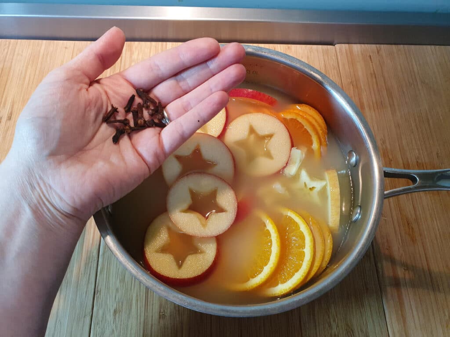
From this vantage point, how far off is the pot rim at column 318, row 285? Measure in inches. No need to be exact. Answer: 14
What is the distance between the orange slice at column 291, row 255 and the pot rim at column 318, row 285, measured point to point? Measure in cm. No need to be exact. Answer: 5
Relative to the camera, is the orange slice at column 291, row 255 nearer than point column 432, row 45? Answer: yes
